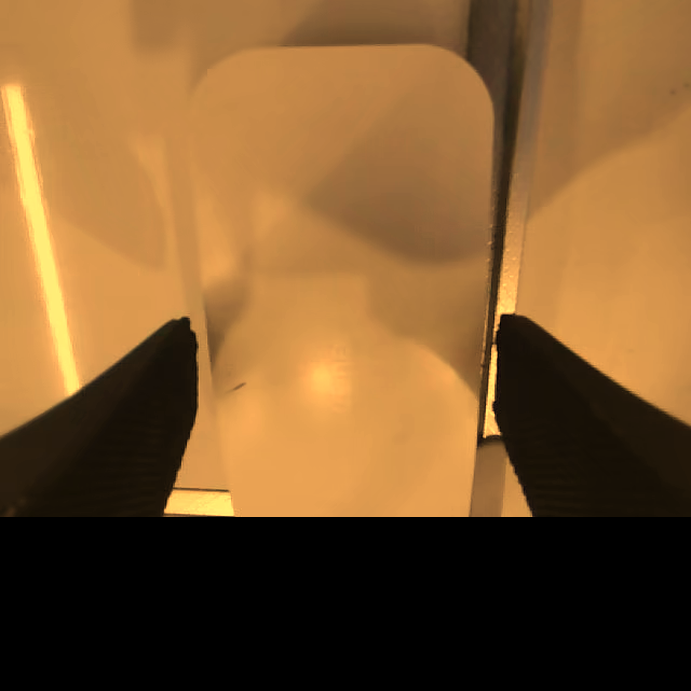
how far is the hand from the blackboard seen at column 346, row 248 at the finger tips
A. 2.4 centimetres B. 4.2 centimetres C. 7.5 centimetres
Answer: A
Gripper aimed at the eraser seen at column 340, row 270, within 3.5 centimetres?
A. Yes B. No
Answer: A
